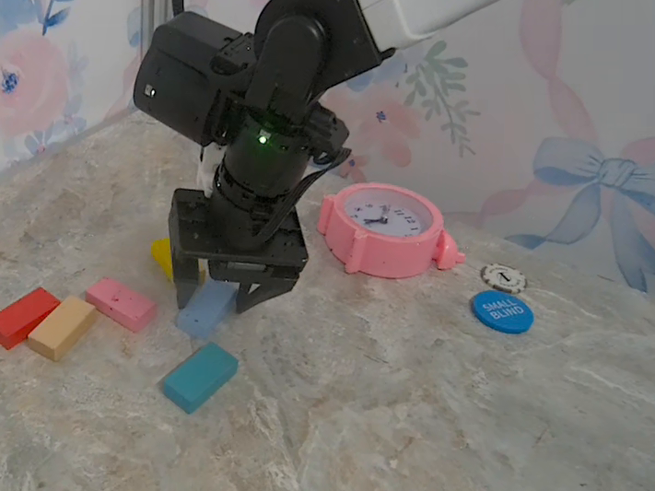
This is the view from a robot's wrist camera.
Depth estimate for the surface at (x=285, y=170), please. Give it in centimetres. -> Maybe 41.6 centimetres.
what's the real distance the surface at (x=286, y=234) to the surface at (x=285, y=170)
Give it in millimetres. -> I'd say 88 millimetres.
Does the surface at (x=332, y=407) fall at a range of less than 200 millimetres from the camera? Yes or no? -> no
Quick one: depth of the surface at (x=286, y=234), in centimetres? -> Estimated at 49.5 centimetres.
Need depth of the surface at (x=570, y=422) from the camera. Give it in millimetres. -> About 546 millimetres from the camera.
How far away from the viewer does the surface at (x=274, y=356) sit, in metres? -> Looks like 0.527 metres.
